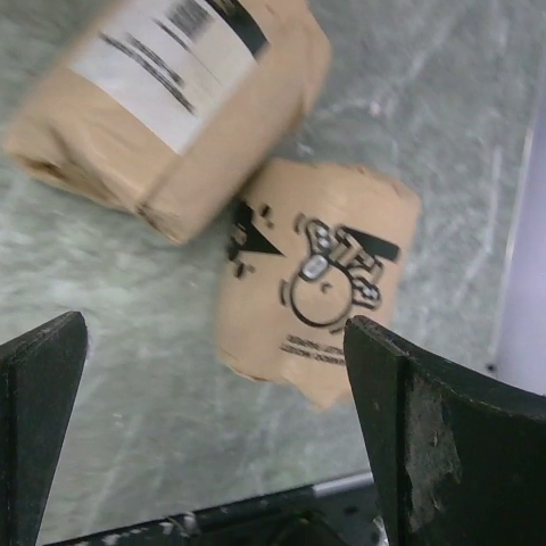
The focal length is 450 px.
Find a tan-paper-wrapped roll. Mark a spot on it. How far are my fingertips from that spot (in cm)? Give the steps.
Where the fingertips would meet: at (223, 320), depth ≈ 14.9 cm
Tan-paper-wrapped roll: at (323, 232), depth ≈ 23.1 cm
Forward = object depth - fingertip depth = 23.1 - 14.9 = 8.2 cm
Right of the fingertips ≈ 5.0 cm
Down from the fingertips ≈ -3.6 cm
Straight-line distance = sqrt(forward^2 + right^2 + down^2) = sqrt(8.2^2 + 5.0^2 + (-3.6)^2) = 10.3 cm
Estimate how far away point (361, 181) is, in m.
0.231
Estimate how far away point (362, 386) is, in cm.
13.2
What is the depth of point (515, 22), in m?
0.400
